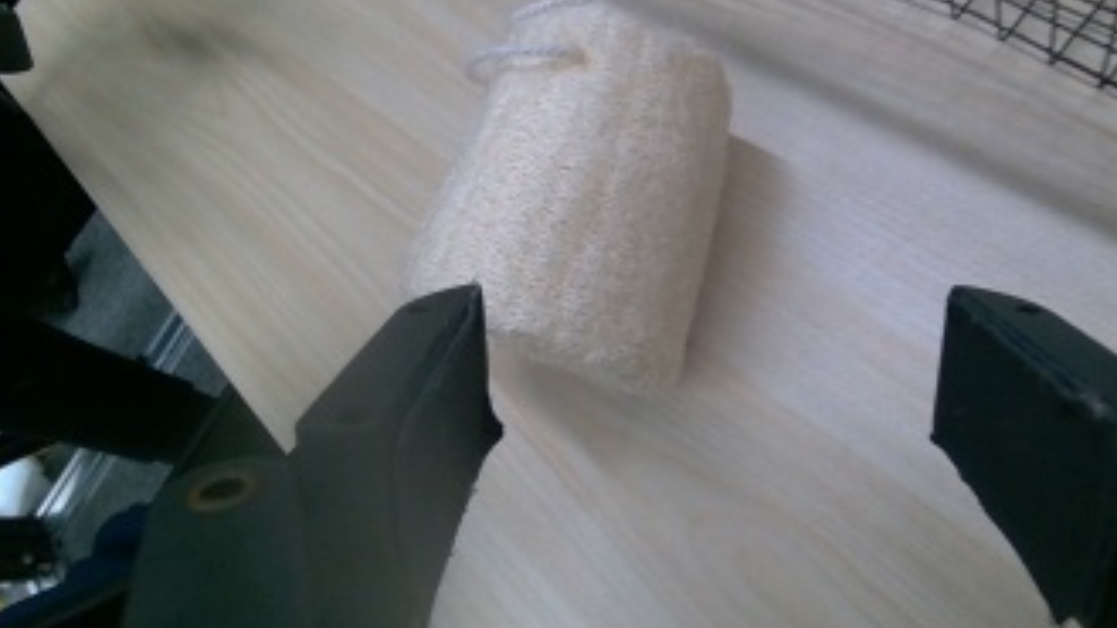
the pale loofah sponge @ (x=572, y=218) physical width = 2.2 inches
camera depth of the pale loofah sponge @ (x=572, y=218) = 5.9 inches
